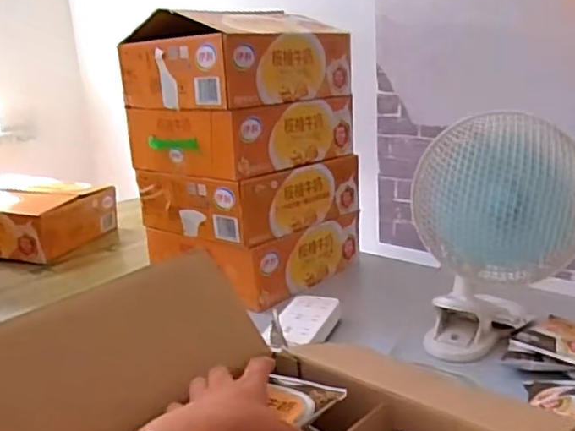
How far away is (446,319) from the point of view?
0.866 m

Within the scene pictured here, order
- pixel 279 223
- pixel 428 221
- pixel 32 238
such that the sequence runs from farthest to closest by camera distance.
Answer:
pixel 32 238, pixel 279 223, pixel 428 221

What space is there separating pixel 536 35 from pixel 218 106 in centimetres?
63.0

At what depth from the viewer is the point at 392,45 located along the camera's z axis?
1.314 m

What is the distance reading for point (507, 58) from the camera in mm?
1167

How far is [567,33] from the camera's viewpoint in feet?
3.555

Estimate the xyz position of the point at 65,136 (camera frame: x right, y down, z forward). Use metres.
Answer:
(-0.736, -0.262, 2.023)

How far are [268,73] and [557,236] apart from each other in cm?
47.2

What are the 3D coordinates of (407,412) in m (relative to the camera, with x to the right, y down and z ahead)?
(0.102, 0.167, 0.511)

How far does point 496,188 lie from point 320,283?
1.390ft

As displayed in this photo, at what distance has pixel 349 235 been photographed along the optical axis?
1150 millimetres

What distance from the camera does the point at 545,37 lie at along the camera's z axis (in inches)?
43.64

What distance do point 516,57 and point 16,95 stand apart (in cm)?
150.6

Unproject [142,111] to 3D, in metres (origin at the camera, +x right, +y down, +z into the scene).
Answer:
(-0.239, -0.172, 1.006)

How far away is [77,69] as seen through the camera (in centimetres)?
203.2

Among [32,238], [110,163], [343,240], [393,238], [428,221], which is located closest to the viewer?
[428,221]

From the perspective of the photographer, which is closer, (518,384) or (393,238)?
(518,384)

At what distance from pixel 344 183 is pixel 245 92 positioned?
296 millimetres

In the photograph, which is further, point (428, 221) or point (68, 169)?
point (68, 169)

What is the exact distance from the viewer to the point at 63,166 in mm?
2023

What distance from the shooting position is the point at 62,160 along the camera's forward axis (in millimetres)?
2018

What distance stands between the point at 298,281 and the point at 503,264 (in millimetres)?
372

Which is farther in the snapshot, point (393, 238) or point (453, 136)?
point (393, 238)
